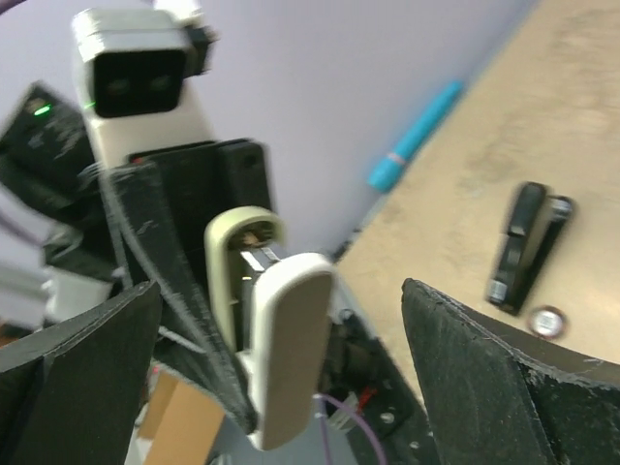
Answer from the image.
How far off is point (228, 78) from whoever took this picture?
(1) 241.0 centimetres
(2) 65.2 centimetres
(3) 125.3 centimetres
(2) 65.2 centimetres
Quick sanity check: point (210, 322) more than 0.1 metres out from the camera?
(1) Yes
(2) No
(1) Yes
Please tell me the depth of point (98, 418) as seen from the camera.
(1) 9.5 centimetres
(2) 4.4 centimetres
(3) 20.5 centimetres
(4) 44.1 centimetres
(1) 9.5 centimetres
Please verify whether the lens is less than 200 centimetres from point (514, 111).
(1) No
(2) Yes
(2) Yes
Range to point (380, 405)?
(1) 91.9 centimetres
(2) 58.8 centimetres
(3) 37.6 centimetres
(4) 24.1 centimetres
(2) 58.8 centimetres
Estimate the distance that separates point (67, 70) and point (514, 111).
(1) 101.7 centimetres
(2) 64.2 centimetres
(2) 64.2 centimetres
